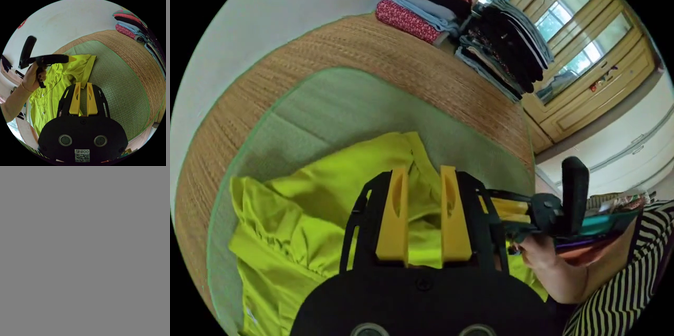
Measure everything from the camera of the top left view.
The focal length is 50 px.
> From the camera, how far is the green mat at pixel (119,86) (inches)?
Around 5.7 inches.
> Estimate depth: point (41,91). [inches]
Around 11.9 inches.
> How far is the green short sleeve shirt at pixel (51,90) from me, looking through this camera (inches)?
Around 10.0 inches.
